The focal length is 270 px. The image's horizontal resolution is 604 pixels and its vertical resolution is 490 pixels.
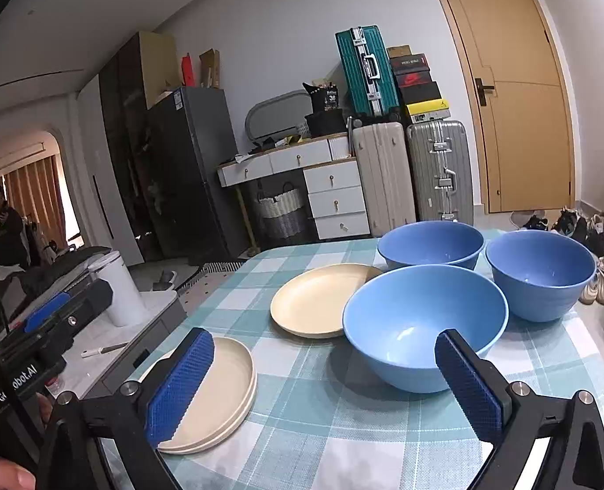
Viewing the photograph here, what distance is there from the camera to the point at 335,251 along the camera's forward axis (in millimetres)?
640

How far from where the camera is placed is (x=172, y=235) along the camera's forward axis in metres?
2.25

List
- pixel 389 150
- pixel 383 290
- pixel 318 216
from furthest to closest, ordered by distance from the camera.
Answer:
pixel 318 216
pixel 389 150
pixel 383 290

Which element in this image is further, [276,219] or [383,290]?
[276,219]

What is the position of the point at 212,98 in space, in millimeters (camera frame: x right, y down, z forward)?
(-744, -1193, 1880)

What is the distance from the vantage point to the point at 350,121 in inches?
57.42

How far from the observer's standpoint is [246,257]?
203.1 centimetres

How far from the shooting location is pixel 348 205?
1.61m

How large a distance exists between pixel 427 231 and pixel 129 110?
266.3 cm

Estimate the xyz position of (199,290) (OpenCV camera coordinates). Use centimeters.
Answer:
(-69.2, 29.6, 170.6)

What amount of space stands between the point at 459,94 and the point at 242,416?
2114 millimetres

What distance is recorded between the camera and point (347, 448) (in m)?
0.20

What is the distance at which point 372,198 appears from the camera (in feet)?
5.04

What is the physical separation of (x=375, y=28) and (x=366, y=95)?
46.0cm

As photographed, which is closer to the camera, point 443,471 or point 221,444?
point 443,471

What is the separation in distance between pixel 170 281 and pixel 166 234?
1.888 feet

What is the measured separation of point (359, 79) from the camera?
1.32 meters

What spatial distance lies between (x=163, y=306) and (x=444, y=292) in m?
0.81

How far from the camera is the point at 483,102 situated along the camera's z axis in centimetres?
141.4

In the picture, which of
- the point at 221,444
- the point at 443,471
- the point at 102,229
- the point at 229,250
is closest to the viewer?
the point at 443,471

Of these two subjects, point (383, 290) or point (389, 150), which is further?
point (389, 150)

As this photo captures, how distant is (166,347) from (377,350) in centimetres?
36.4

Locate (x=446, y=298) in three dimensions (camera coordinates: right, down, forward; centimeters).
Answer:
(17.2, 6.3, 28.6)
